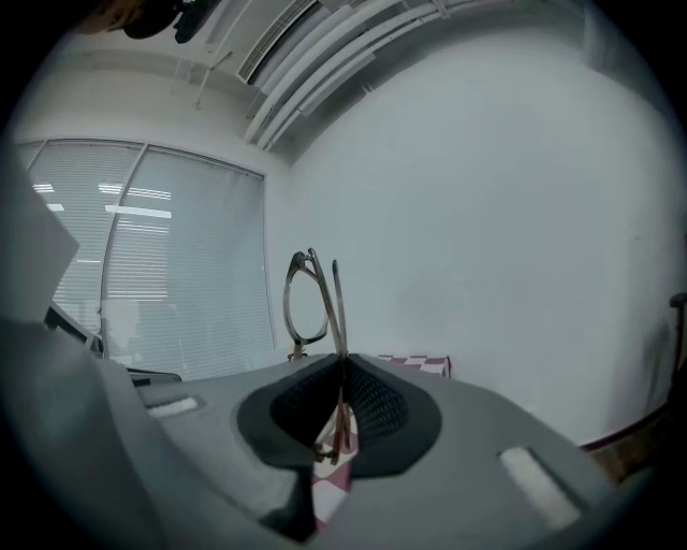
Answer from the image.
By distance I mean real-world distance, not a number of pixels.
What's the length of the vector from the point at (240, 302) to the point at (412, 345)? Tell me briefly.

Roughly 42.2 inches.

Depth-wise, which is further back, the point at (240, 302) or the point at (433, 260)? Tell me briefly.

Probably the point at (240, 302).

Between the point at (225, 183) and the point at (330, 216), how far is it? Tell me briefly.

approx 36.6 inches

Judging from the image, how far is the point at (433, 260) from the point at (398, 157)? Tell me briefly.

Just about 24.3 inches.

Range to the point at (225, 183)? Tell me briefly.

Roughly 41.0 inches from the viewpoint.

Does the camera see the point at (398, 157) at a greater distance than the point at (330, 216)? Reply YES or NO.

NO.

